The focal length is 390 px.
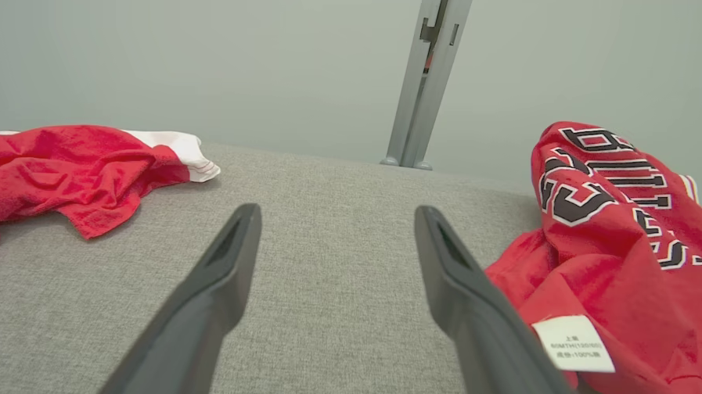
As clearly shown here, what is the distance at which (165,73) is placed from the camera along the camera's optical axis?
667mm

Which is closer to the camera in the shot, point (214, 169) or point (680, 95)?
point (214, 169)

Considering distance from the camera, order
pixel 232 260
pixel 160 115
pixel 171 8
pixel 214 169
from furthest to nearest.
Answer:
pixel 160 115
pixel 171 8
pixel 214 169
pixel 232 260

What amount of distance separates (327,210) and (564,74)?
1.997 feet

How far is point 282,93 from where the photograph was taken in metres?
0.702

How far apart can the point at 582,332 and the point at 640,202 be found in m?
0.191

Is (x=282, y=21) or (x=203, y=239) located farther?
(x=282, y=21)

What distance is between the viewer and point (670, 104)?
76.1 cm

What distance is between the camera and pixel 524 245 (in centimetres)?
31.8

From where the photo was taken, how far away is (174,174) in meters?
0.318

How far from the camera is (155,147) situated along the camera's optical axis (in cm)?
30.8

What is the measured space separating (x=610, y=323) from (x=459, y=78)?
0.557 metres

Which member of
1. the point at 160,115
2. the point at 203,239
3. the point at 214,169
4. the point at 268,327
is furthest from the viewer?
the point at 160,115

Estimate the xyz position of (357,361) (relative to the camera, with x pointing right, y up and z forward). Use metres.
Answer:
(0.004, -0.091, 0.211)

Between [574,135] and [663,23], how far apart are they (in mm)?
529

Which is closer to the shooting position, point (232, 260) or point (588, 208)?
point (232, 260)

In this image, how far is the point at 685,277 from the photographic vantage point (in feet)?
0.915

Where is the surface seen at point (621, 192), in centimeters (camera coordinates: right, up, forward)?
(21.7, 0.3, 31.8)

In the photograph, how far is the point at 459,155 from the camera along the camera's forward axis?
2.588ft

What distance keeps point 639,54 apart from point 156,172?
0.823 m

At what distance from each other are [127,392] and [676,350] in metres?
0.304

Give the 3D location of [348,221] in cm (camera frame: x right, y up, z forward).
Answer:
(-0.2, -2.1, 32.1)

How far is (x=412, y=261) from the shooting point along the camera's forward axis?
0.289m
